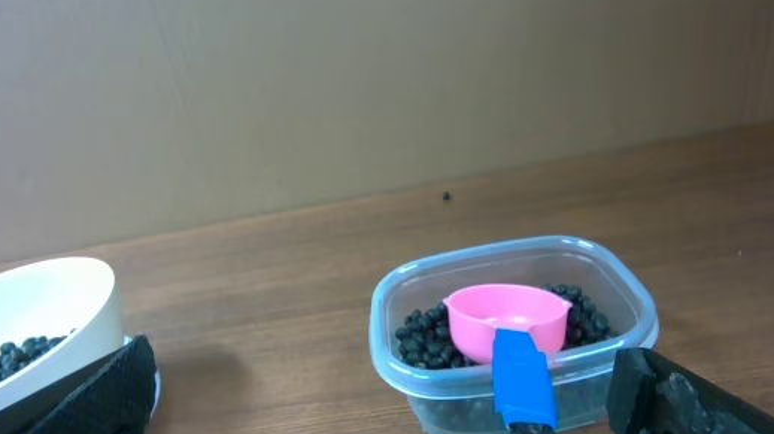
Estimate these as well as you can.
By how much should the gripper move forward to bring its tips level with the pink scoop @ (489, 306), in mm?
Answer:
188mm.
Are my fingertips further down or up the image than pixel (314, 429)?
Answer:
Up.
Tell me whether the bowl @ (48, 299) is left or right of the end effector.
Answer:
Left.
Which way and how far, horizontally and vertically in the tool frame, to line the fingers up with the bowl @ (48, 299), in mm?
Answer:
Left 276mm, down 166mm.
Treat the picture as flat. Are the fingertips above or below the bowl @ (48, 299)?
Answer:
Below.
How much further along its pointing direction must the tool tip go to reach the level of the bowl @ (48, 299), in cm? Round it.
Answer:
24cm.
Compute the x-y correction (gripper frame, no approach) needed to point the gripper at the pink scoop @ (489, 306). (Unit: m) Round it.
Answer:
Right 0.06m, down 0.13m.
